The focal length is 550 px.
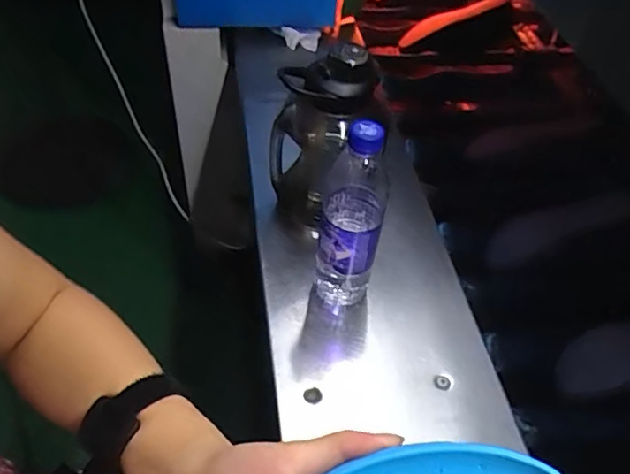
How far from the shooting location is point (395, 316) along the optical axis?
64.1 centimetres

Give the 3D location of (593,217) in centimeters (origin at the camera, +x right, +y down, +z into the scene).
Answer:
(36.2, -2.6, 71.2)

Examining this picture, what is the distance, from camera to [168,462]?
288 millimetres

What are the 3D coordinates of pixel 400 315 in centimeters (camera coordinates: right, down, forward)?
(10.0, 9.2, 64.1)

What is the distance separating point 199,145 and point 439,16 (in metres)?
0.598

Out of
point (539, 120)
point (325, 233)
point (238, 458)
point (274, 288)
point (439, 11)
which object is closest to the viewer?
point (238, 458)

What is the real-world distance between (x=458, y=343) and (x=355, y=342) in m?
0.114

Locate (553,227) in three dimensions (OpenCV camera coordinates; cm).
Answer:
(31.3, -1.2, 71.9)

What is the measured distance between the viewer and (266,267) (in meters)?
0.669

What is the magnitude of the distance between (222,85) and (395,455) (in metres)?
1.000

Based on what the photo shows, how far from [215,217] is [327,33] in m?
0.528

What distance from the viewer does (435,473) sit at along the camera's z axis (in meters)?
0.237

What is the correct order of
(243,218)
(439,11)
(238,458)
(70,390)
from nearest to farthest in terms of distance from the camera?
(238,458) → (70,390) → (439,11) → (243,218)

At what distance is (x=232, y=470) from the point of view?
0.881 ft

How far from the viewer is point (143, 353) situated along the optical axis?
0.362m

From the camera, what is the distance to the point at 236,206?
1336 millimetres

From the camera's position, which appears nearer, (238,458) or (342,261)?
(238,458)

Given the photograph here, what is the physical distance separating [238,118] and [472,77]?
501 millimetres

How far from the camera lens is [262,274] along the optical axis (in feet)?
2.202

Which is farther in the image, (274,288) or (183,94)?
(183,94)

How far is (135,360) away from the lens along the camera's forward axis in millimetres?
352

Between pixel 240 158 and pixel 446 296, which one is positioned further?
pixel 240 158

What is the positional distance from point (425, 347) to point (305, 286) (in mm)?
155
